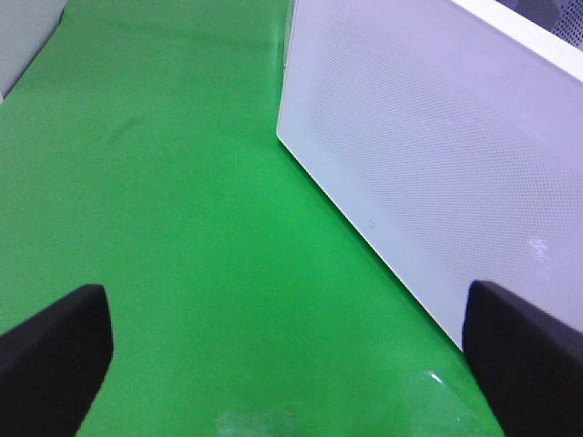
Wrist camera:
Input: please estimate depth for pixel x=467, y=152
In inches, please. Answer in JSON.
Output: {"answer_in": 9.0}
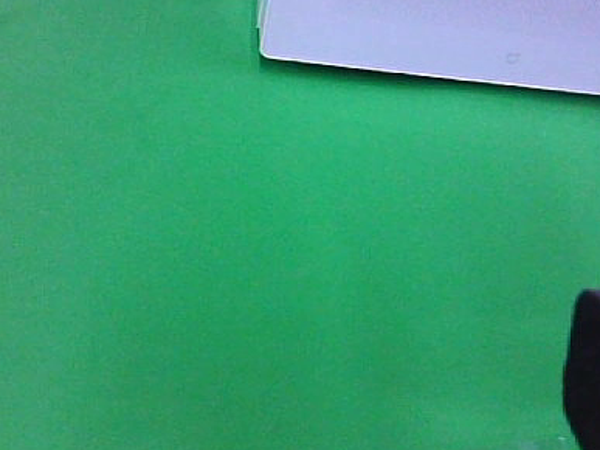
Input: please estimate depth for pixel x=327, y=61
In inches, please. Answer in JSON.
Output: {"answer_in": 14.2}
